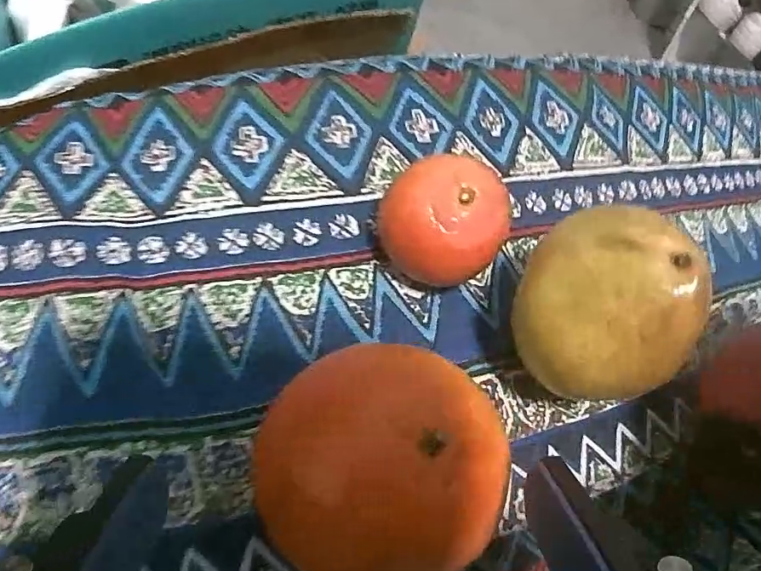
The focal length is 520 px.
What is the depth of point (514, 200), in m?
0.212
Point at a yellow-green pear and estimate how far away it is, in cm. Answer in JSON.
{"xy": [611, 303], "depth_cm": 12.8}
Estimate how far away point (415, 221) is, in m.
0.162
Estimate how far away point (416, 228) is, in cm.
16.3
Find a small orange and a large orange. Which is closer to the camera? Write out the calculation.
Small orange: at (445, 231), depth ≈ 15.9 cm
Large orange: at (383, 469), depth ≈ 10.7 cm
Compare the depths: 10.7 < 15.9
Answer: large orange
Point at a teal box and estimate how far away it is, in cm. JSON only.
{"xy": [194, 18], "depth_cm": 29.7}
